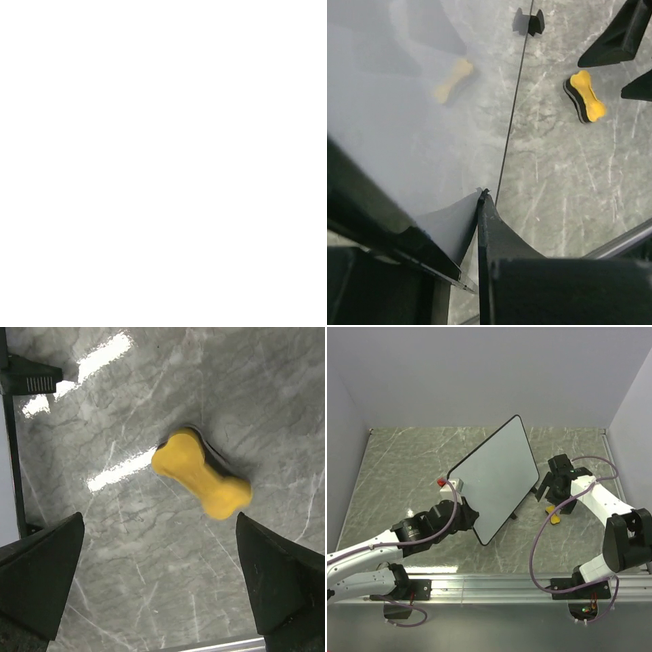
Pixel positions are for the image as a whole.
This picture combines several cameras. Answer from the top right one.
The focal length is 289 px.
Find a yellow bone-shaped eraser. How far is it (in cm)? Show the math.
Pixel: (585, 96)
Opposite edges: (573, 74), (595, 120)
Span in the image = √((595 − 573)² + (120 − 74)²) = 51 px
Real span ≈ 7.4 cm
Depth = focal length × real span / span in the image = 289 × 7.4 / 51 = 41.9 cm
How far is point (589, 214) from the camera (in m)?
0.417
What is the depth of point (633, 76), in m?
0.507
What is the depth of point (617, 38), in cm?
29.0
